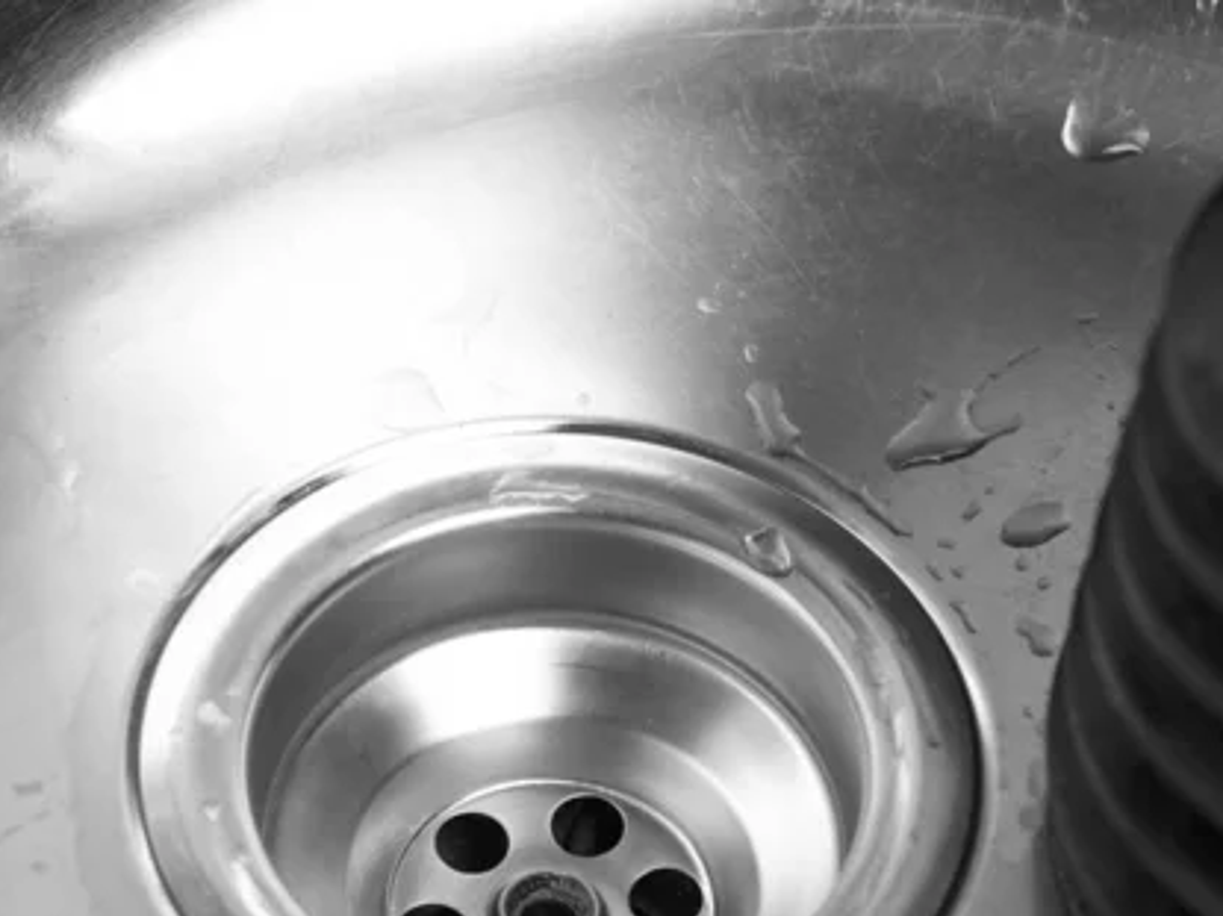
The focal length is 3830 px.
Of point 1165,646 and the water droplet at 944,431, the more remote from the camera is the water droplet at 944,431.
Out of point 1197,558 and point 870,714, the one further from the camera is point 870,714.
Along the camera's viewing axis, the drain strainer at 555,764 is 391 mm out.
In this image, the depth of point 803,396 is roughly 390 mm.
